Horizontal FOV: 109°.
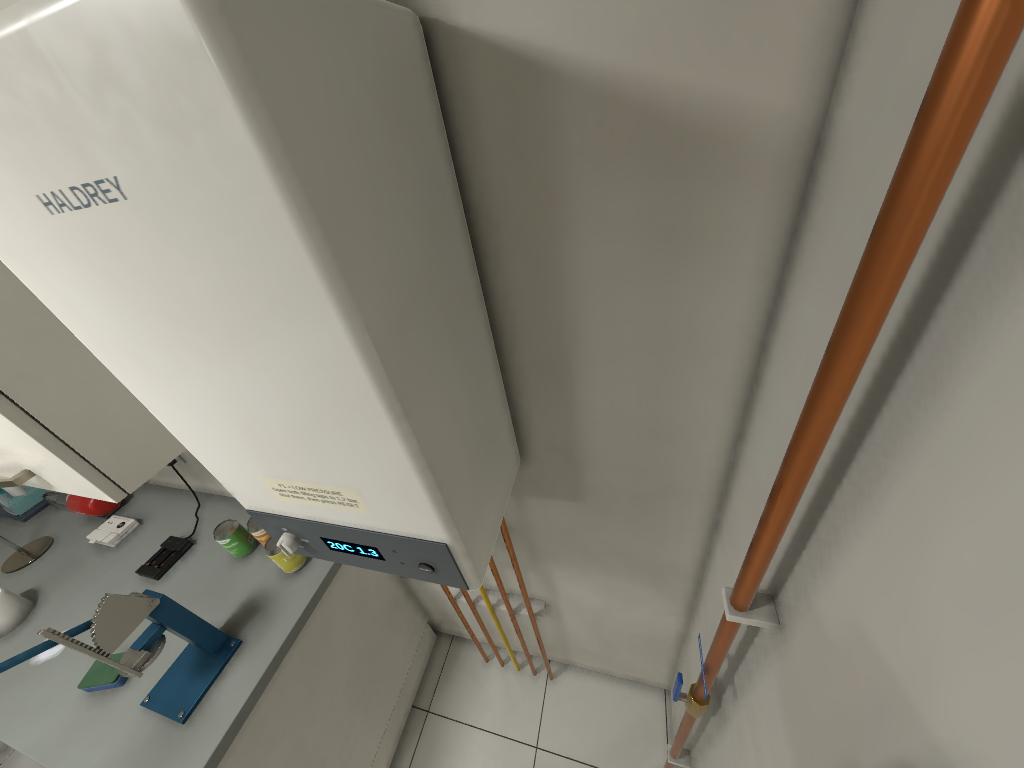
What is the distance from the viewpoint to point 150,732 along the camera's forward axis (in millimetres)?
797

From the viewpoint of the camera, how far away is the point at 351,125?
0.290 meters

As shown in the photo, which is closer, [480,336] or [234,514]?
[480,336]

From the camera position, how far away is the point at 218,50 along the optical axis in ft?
0.667

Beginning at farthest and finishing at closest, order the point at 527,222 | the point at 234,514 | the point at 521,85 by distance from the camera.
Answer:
the point at 234,514, the point at 527,222, the point at 521,85

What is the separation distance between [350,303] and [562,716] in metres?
1.747

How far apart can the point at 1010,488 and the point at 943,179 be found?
0.497 feet

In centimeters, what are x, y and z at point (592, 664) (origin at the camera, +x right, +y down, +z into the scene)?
(31.7, 110.4, 144.4)

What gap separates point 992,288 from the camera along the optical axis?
0.617 ft

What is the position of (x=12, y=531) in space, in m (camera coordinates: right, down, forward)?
(-1.886, 0.557, 1.386)

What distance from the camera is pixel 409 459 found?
1.306ft

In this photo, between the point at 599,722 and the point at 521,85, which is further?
the point at 599,722

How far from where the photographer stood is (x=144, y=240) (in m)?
0.301

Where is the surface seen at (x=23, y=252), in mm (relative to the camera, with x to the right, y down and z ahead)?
(-466, -125, 350)

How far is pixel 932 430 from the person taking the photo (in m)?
0.223

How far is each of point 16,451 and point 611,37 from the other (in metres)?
1.051

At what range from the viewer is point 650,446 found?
671mm

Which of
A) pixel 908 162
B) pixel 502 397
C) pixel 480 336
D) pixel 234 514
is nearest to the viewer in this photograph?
pixel 908 162

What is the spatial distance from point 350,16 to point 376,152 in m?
0.092

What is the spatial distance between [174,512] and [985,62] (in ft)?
6.319

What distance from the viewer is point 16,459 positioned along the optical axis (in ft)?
2.083

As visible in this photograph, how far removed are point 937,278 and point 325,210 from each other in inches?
15.79

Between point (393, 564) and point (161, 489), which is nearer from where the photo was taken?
point (393, 564)
